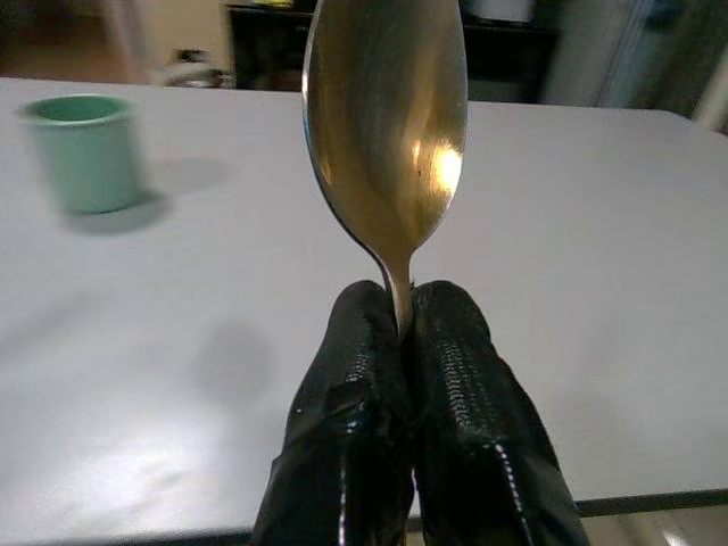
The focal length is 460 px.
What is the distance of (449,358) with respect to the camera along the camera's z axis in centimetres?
6.8

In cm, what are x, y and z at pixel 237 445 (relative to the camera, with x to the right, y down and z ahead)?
(-6.0, 8.4, 21.8)

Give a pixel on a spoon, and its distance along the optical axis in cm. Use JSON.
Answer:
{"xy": [387, 137], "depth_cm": 10.8}

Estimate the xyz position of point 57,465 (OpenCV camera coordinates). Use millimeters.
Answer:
(-134, 87, 203)

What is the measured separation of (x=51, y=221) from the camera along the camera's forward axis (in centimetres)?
36.4

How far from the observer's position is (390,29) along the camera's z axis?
0.106 m

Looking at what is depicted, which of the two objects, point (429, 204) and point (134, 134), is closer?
point (429, 204)

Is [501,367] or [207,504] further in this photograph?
[207,504]

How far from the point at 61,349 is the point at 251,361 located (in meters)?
0.106

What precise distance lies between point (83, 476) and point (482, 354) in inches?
8.11

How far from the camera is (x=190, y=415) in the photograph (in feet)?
0.754

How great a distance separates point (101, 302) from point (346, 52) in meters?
0.262

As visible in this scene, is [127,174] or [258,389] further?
[127,174]

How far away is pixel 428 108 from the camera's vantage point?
114mm

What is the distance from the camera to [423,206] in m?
0.114

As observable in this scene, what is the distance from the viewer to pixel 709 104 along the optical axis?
1.139m

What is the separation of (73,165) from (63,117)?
0.229 feet

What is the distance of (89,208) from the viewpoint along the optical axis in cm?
37.4
